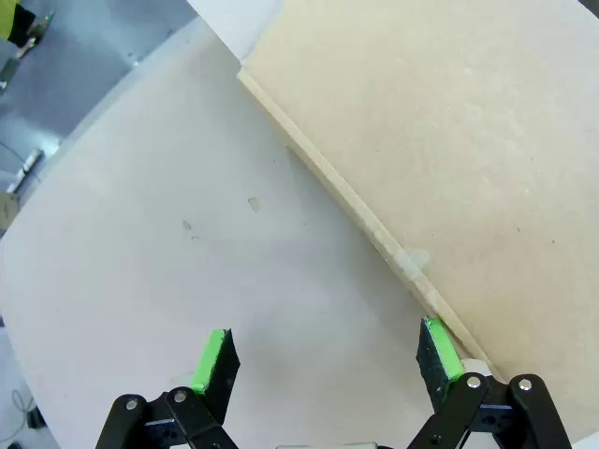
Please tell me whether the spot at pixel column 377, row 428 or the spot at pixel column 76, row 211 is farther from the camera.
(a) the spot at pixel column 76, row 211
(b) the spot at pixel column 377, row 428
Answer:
(a) the spot at pixel column 76, row 211
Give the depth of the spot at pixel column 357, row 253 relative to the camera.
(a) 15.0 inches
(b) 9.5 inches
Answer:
(b) 9.5 inches
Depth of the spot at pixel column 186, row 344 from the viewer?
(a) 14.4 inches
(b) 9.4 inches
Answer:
(b) 9.4 inches
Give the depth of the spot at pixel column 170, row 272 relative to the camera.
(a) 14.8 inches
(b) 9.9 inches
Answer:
(b) 9.9 inches
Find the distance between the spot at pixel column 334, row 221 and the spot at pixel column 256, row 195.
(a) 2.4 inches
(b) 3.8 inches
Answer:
(a) 2.4 inches
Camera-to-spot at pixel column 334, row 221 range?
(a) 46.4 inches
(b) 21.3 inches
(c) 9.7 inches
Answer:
(c) 9.7 inches
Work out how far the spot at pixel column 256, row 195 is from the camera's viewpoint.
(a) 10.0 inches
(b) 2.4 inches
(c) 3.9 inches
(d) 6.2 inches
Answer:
(a) 10.0 inches
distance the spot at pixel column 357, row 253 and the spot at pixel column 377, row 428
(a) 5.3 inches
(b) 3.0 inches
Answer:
(a) 5.3 inches
